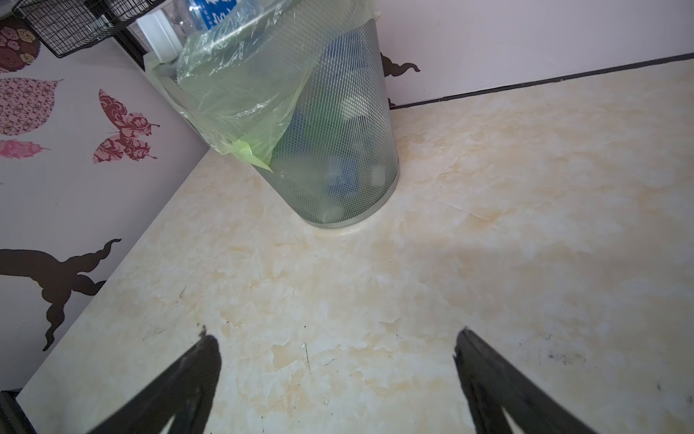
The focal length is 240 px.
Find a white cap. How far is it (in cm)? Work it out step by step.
Position in the image: (155, 26)
Opposite edges: (149, 43), (173, 28)
Span in pixels = sqrt((173 - 149)^2 + (43 - 28)^2) = 28 px
True span: about 2.4 cm
Depth = focal length * true span / span in pixels = 240 * 2.4 / 28 = 20.6 cm
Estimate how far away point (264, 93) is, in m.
0.216
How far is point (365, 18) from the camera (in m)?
0.242
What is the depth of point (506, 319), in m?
0.250
